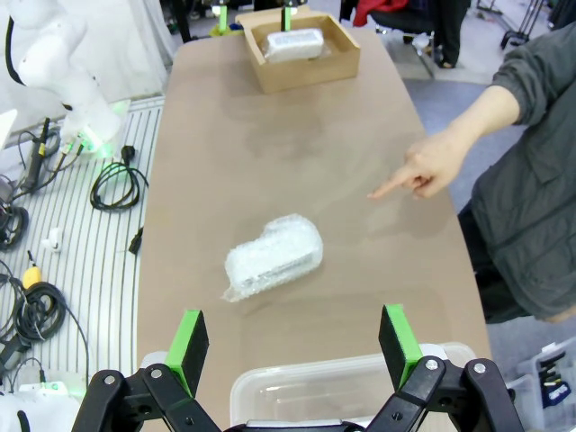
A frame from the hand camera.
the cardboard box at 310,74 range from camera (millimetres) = 714
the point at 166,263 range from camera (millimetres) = 551
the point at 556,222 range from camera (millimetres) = 470
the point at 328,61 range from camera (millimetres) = 691
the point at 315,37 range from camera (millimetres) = 750
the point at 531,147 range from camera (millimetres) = 509
